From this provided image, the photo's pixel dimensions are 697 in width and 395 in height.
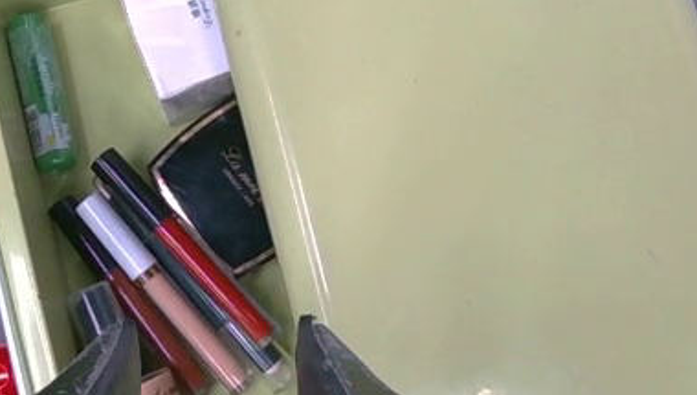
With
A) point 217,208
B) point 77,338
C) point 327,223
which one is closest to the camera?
point 327,223

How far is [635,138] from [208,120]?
0.165 metres

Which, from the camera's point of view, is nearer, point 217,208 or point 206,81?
point 206,81

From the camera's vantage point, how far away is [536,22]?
0.876 feet

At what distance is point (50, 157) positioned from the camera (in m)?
0.326

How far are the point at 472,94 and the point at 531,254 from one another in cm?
5.3

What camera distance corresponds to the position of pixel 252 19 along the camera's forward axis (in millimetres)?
262

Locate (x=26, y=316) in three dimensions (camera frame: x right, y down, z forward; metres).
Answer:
(-0.119, 0.044, 0.277)

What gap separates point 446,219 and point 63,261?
6.77 inches

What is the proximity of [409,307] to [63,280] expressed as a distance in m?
0.155

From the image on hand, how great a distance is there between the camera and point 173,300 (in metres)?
0.325

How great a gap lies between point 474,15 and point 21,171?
178mm

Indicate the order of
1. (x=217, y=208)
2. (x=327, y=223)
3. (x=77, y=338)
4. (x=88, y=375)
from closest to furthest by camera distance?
(x=88, y=375) → (x=327, y=223) → (x=77, y=338) → (x=217, y=208)

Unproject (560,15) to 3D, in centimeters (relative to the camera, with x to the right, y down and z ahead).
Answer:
(6.5, -5.7, 26.8)

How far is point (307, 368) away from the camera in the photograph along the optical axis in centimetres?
12.3

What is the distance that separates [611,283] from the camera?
0.258 m

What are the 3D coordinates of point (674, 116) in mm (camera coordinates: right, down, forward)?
(99, -24, 266)

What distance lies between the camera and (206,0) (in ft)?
1.028

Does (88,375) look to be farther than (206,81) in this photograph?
No

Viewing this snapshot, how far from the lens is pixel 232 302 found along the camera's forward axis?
31.9 cm

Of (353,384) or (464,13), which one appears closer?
(353,384)

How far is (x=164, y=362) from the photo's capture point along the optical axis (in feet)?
1.064

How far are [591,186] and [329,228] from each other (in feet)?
0.270
